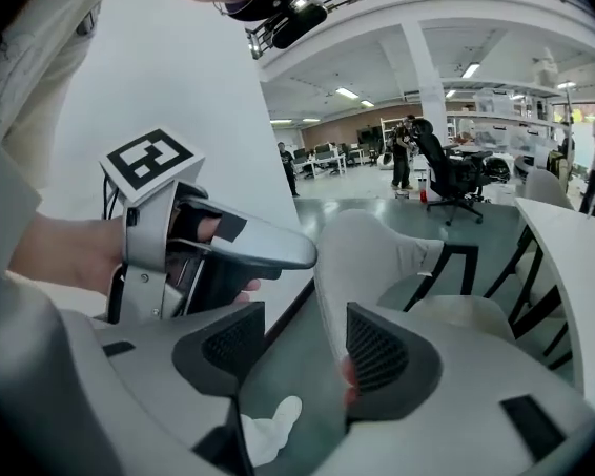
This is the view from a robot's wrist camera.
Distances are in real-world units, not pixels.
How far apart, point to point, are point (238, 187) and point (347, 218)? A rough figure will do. 524 mm.
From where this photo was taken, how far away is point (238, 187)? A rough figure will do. 641 mm.
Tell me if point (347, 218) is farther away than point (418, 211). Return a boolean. False
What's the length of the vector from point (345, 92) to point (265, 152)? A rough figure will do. 4352 mm.
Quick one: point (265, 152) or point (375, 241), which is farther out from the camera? Point (265, 152).
